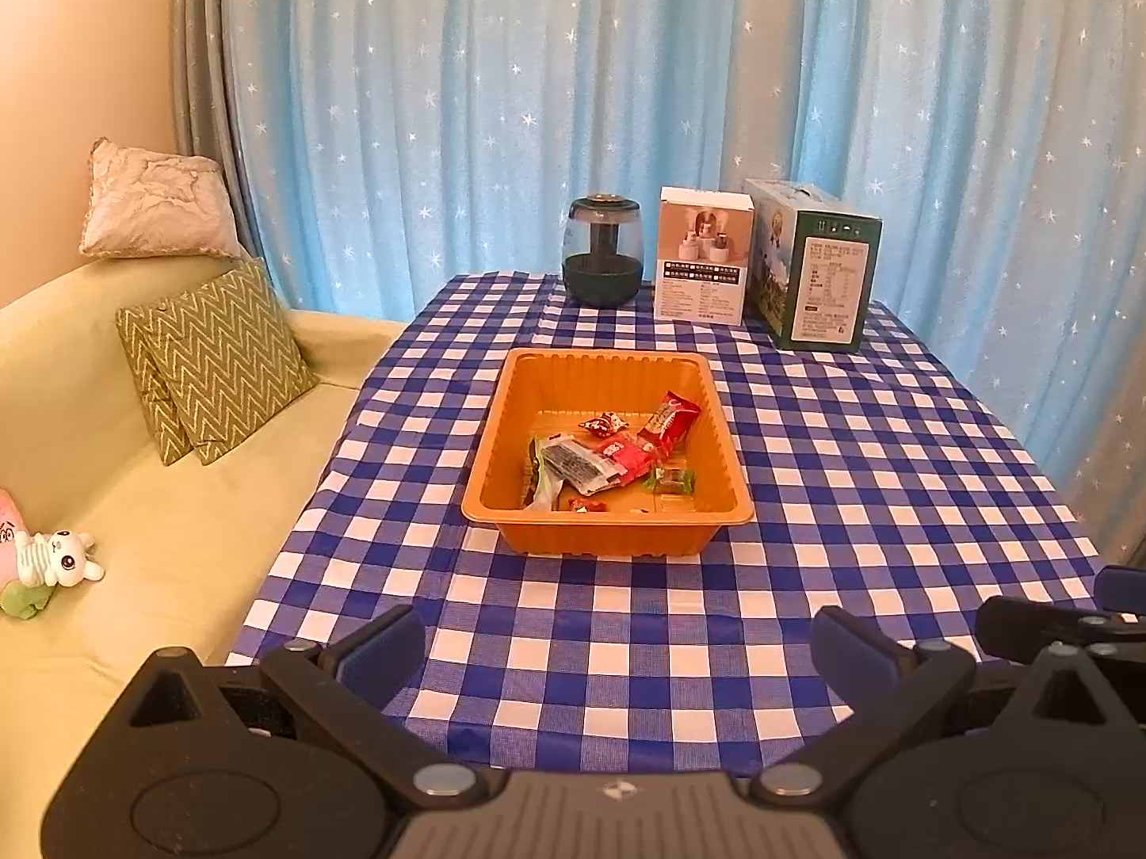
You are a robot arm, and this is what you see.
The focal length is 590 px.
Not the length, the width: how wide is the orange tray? 8 inches
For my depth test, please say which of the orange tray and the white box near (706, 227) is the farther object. The white box
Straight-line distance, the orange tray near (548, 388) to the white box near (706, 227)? 14 inches
